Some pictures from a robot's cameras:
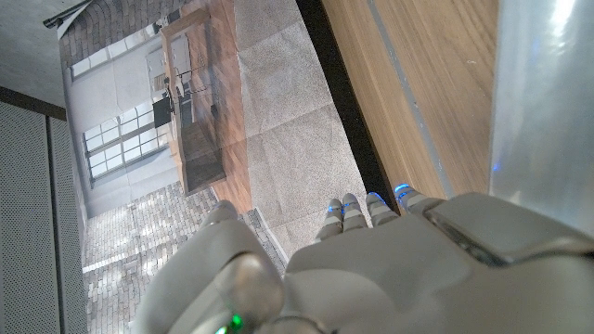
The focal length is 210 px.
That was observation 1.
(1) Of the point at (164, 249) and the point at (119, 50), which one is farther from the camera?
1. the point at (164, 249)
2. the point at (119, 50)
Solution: 2. the point at (119, 50)
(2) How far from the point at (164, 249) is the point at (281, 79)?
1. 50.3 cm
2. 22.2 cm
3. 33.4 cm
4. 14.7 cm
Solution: 1. 50.3 cm
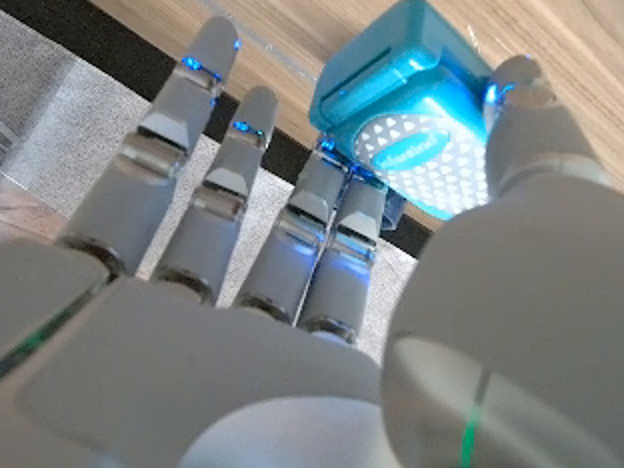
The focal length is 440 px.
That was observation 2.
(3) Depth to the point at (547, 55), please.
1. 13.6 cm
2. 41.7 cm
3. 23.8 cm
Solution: 3. 23.8 cm
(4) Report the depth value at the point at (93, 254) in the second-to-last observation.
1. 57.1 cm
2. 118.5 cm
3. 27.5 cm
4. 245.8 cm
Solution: 1. 57.1 cm
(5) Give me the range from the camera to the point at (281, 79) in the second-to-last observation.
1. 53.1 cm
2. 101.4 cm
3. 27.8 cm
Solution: 1. 53.1 cm
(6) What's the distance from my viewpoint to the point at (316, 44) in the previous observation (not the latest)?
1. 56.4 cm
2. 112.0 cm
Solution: 1. 56.4 cm
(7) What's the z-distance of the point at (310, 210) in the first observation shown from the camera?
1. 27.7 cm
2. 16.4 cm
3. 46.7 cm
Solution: 3. 46.7 cm
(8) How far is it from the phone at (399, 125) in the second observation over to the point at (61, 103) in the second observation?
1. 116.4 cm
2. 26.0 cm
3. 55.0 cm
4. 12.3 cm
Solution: 3. 55.0 cm
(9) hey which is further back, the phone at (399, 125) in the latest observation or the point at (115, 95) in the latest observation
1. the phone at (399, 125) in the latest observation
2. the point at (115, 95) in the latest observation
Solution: 2. the point at (115, 95) in the latest observation
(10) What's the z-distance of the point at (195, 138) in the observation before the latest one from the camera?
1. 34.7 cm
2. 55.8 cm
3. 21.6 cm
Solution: 2. 55.8 cm
